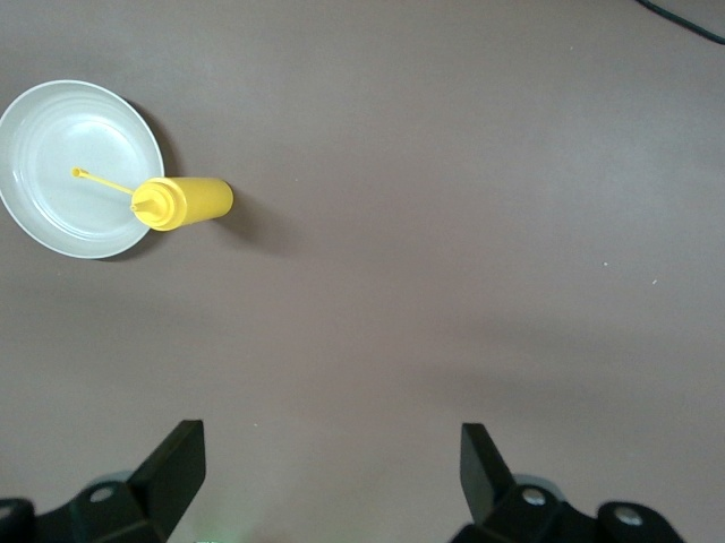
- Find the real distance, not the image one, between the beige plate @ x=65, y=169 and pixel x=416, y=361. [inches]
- It comes to 19.0 inches.
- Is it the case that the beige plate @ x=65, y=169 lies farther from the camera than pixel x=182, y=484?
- yes
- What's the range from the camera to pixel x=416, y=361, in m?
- About 0.553 meters from the camera.
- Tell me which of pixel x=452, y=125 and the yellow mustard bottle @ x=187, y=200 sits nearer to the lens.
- The yellow mustard bottle @ x=187, y=200, by the look of it.
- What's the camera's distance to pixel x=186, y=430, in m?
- Depth: 0.138 meters.
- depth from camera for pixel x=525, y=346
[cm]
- I'd estimate 54.6 centimeters.
